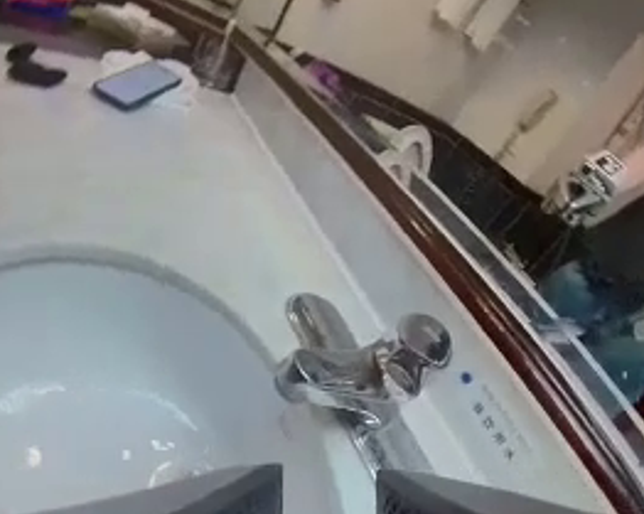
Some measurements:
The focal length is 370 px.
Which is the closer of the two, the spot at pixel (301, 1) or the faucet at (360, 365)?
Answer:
The faucet at (360, 365).
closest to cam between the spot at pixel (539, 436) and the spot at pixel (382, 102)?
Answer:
The spot at pixel (539, 436).
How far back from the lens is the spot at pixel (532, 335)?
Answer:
29 cm.
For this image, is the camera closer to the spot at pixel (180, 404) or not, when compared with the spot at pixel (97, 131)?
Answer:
Yes.
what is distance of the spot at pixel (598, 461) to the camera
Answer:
22 cm.
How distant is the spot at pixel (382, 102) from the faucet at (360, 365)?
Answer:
156 cm.
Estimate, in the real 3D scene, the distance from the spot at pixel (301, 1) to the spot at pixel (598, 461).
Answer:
146 cm.
